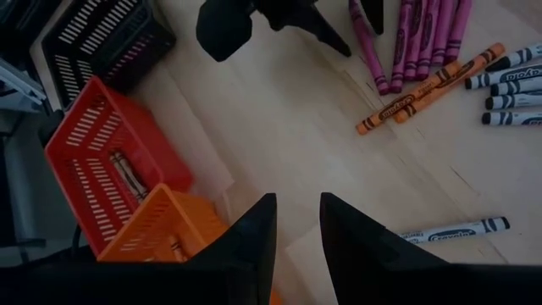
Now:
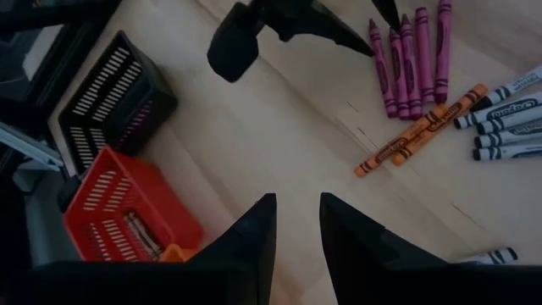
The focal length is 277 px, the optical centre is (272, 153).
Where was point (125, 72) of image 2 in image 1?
[119, 1]
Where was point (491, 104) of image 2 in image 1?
[509, 66]
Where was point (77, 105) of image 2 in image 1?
[64, 31]
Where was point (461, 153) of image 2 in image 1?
[469, 115]
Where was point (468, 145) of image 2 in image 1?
[479, 106]
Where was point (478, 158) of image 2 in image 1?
[487, 122]
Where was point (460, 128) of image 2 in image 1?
[471, 88]
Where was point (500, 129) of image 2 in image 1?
[515, 91]
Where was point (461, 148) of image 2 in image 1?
[471, 109]
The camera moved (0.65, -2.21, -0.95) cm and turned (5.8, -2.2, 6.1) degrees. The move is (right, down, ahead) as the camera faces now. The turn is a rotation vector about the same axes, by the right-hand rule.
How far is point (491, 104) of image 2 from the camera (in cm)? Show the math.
Same point in image 1: (509, 66)
Lens distortion: small
Corrected for the turn = (509, 66) rotated by (-5.8, 2.2, -6.1) degrees = (511, 69)
Disparity in y = 69 - 104 = -35 px
Pixels from centre = 69 - 153 = -84 px
Depth = (focal length * move down - pixels from centre * move ahead) / disparity = (277 * (-2.21) - (-84) * (-0.95)) / (-35) = (-612.17 - 79.8) / (-35) = -691.97 / (-35) = 19.8 cm
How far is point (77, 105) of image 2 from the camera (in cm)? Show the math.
Same point in image 1: (64, 31)
Lens distortion: small
Corrected for the turn = (64, 31) rotated by (-5.8, 2.2, -6.1) degrees = (77, 86)
Disparity in y = 86 - 105 = -19 px
Pixels from centre = 86 - 153 = -67 px
Depth = (focal length * move down - pixels from centre * move ahead) / disparity = (277 * (-2.21) - (-67) * (-0.95)) / (-19) = (-612.17 - 63.65) / (-19) = -675.82 / (-19) = 35.6 cm
